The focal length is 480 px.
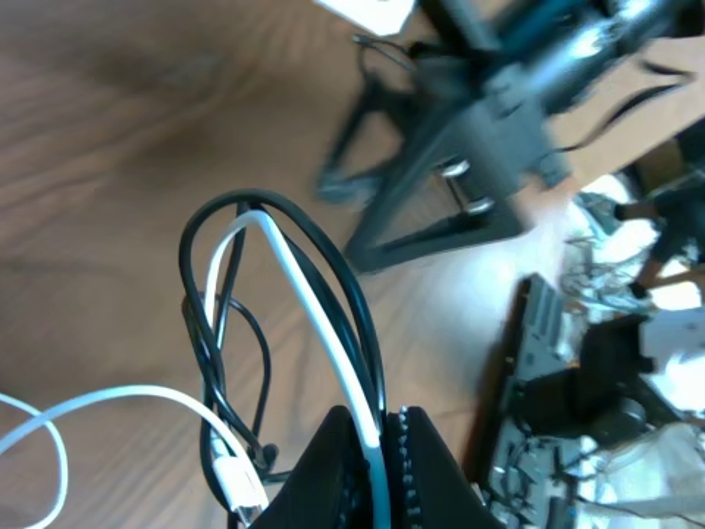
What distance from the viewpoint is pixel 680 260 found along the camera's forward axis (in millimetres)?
1833

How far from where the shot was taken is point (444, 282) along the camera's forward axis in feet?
1.717

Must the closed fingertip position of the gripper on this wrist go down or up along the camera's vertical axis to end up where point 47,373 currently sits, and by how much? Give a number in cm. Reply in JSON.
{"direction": "down", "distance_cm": 2.9}

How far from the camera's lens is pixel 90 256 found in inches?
12.72

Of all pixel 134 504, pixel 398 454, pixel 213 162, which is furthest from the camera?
pixel 213 162

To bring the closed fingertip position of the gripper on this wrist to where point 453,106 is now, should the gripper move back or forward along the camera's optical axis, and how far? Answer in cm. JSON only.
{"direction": "forward", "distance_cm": 7.5}

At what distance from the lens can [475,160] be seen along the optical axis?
0.177 metres

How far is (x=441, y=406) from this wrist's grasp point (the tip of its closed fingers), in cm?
37.2

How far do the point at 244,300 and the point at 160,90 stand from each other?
0.197m

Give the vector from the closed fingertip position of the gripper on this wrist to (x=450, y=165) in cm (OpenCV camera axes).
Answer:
(3.4, -7.2, 8.9)

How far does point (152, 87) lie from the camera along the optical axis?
0.410 m

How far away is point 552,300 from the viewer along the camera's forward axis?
0.604 meters

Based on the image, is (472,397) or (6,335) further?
(472,397)

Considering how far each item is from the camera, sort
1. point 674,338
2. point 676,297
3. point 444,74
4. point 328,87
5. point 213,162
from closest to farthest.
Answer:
point 444,74, point 674,338, point 213,162, point 328,87, point 676,297

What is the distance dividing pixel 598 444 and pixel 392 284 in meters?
0.230

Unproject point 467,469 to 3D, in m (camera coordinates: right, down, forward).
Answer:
(0.106, 0.187, 0.429)

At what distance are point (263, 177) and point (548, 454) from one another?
383 mm

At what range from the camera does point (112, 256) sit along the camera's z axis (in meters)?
0.332

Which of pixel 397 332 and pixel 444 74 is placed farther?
pixel 397 332

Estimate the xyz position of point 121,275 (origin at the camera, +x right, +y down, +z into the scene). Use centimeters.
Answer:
(-15.5, 0.7, 32.9)

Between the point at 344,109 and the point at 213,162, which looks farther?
the point at 344,109

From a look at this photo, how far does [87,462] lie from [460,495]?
0.916ft

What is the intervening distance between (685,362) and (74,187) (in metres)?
0.440

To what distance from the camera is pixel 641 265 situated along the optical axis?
1920 millimetres

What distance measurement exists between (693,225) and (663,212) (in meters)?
0.176

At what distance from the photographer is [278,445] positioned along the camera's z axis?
34.0 cm

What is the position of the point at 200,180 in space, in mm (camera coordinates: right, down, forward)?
(-124, -69, 399)
